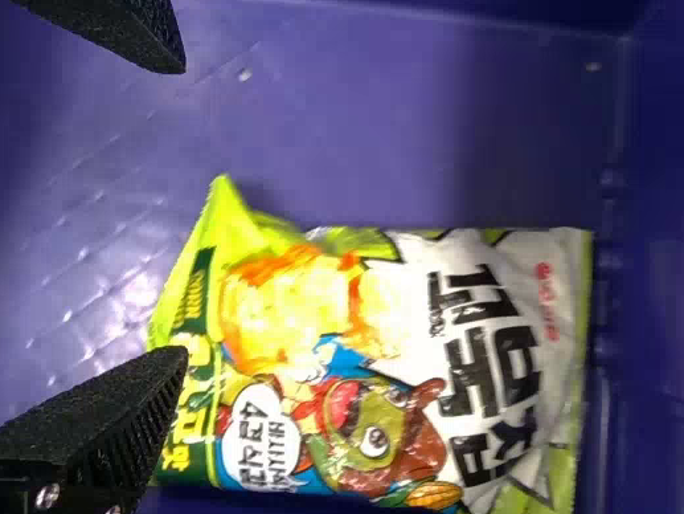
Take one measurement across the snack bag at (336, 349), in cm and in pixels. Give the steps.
Physical span ~ 23.1 cm
Opposite edges: (151, 324), (580, 384)
Span in the image = sqrt((580 - 151)**2 + (384 - 324)**2) = 433 px
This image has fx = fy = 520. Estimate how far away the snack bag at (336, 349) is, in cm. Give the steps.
Depth = focal length * physical span / span in the image = 520 * 23.1 / 433 = 27.7 cm
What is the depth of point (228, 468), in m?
0.24
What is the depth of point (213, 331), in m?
0.26
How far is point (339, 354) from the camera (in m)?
0.25
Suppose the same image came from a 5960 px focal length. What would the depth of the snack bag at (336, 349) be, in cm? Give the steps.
Depth = focal length * physical span / span in the image = 5960 * 23.1 / 433 = 318.0 cm
